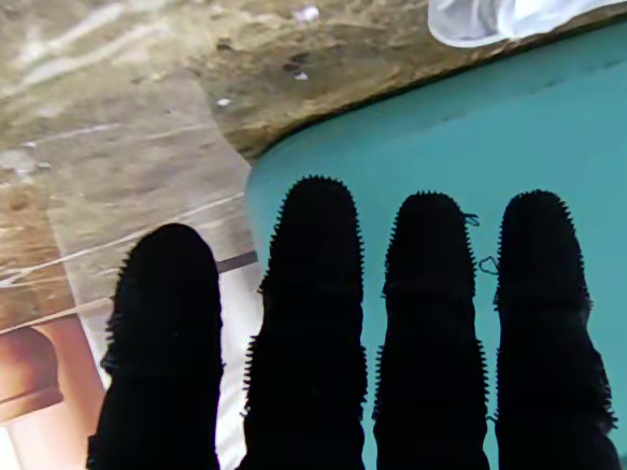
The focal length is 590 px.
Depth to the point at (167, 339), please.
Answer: 10.0 centimetres
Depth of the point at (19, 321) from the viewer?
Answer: 48.0 centimetres
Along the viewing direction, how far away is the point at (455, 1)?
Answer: 12.7 centimetres
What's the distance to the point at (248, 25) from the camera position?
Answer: 14.3 centimetres
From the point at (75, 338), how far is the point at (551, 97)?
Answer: 48.7 centimetres
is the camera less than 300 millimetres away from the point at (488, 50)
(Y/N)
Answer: Y
